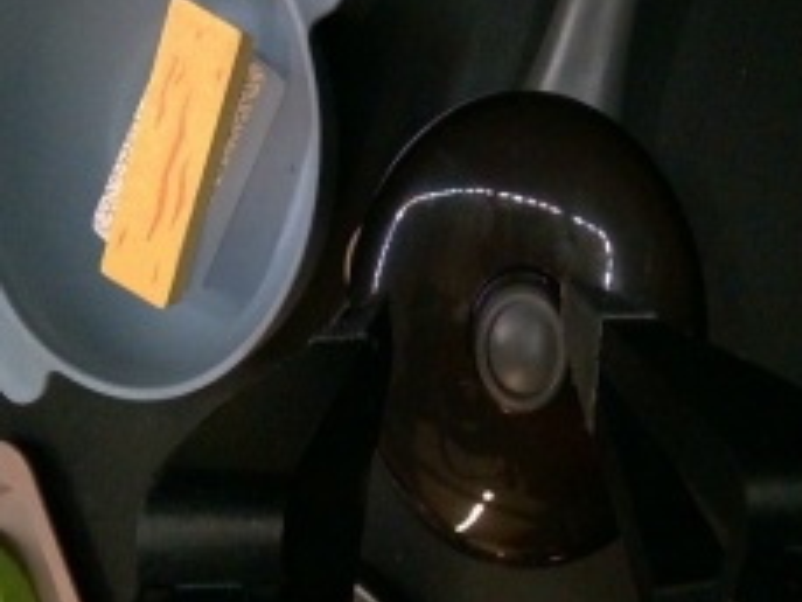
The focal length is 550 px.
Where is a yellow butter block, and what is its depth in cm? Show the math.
Location: (201, 64)
Opposite edges: (135, 142), (220, 165)
Size in the image = sqrt((220 - 135)**2 + (165 - 142)**2) = 88 px
True size ~ 2.7 cm
Depth = focal length * true size / size in the image = 550 * 2.7 / 88 = 16.9 cm
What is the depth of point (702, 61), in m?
0.19
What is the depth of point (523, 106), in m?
0.16
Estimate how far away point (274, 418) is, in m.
0.09
